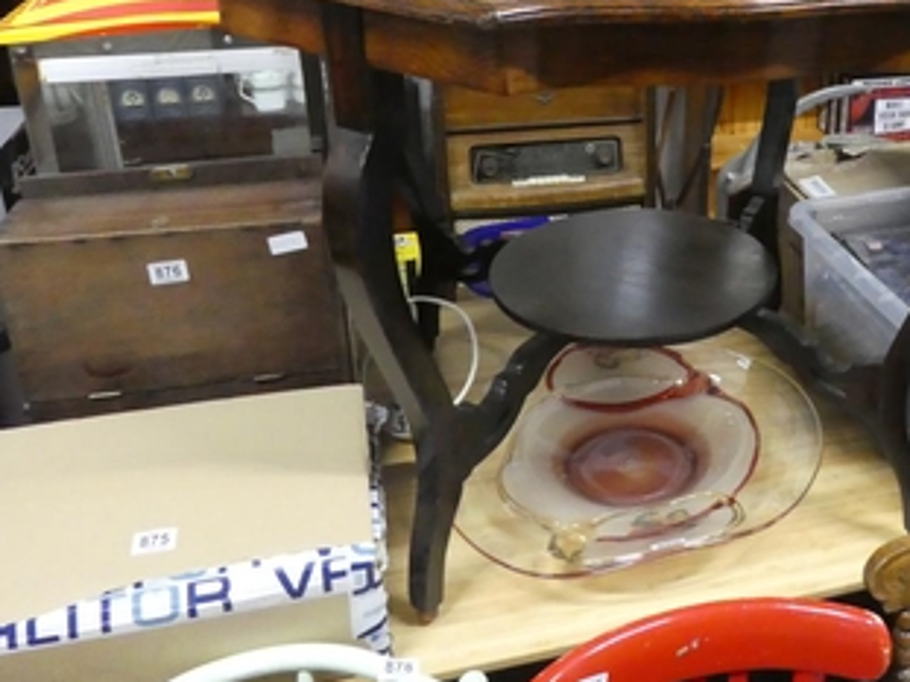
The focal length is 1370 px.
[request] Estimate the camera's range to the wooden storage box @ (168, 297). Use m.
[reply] 1.586
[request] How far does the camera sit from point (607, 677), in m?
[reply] 1.211
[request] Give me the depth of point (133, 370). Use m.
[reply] 1.609
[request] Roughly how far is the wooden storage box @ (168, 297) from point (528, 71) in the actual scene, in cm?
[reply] 62.5
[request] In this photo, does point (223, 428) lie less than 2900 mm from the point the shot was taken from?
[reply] yes
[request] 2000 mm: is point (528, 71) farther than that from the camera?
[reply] no
